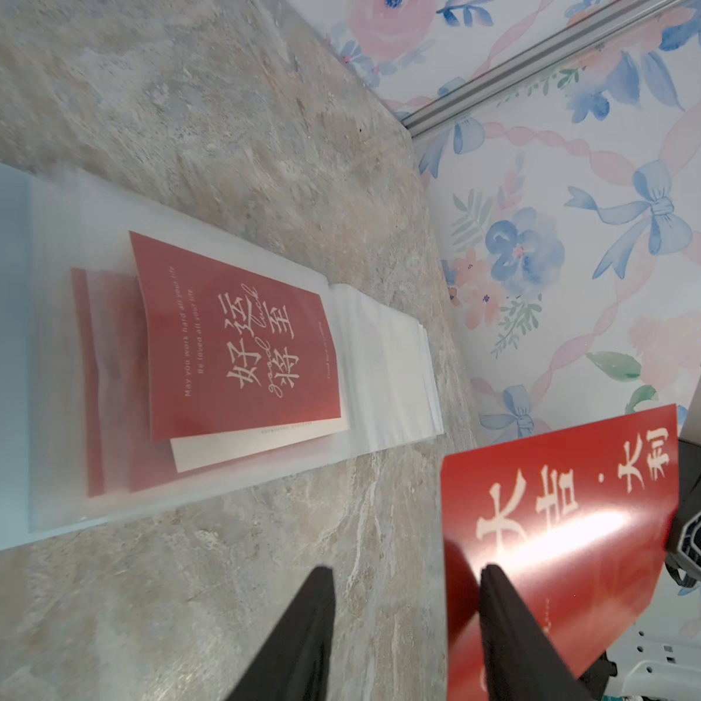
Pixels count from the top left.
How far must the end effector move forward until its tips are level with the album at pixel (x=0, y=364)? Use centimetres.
Around 7.1 cm to go.

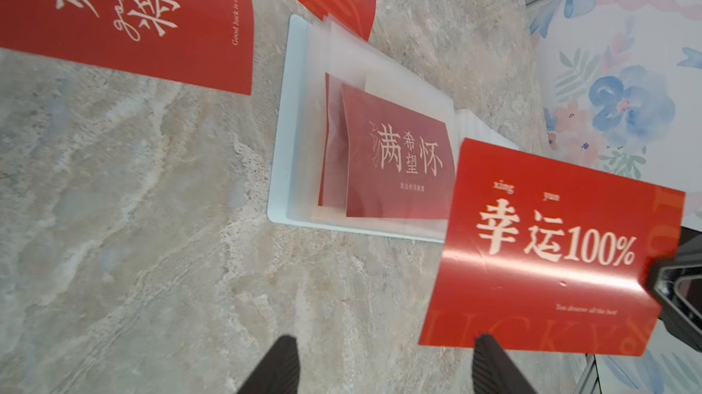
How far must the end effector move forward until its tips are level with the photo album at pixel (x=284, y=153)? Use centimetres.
Around 14.8 cm to go.

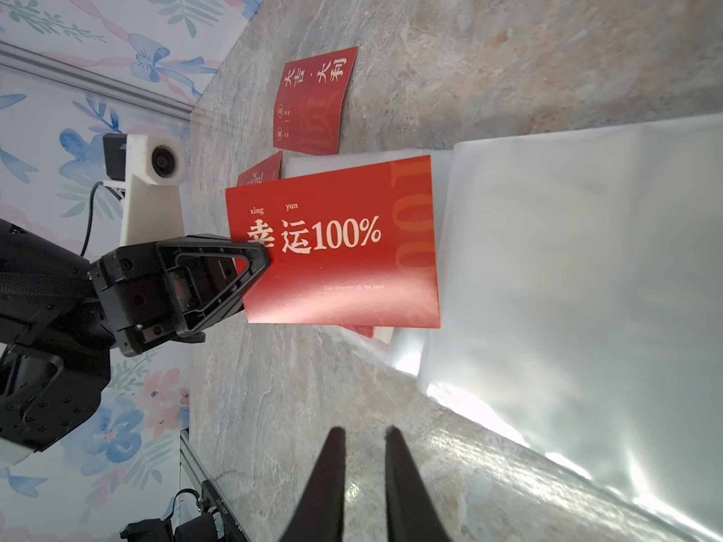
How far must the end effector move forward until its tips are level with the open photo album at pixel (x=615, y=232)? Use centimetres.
Around 6.3 cm to go.

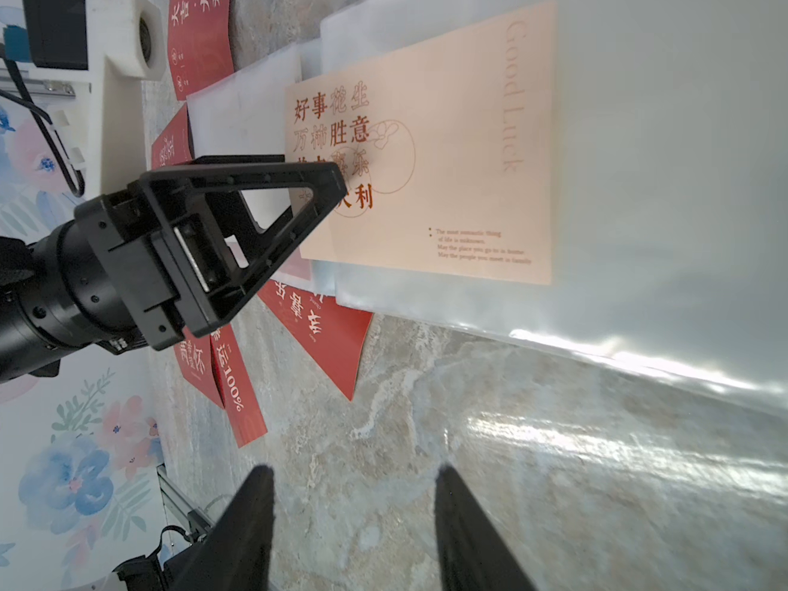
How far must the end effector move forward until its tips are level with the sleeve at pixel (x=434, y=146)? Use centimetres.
Around 11.7 cm to go.

